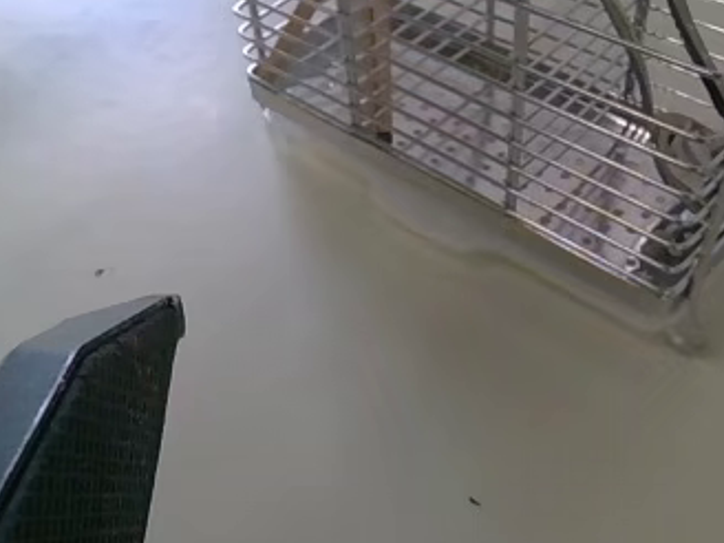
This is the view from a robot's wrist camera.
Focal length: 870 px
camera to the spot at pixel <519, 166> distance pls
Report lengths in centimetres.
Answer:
approximately 29.1 centimetres
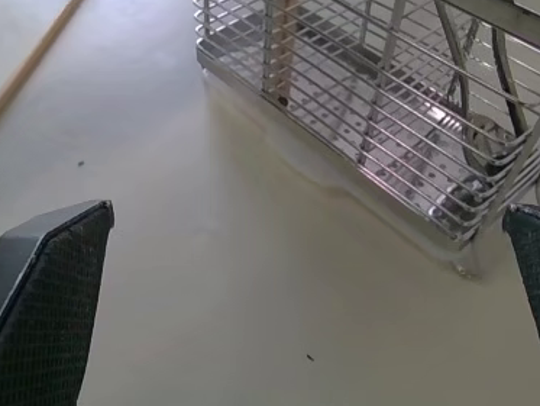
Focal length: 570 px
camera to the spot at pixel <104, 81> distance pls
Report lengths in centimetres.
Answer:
approximately 35.7 centimetres
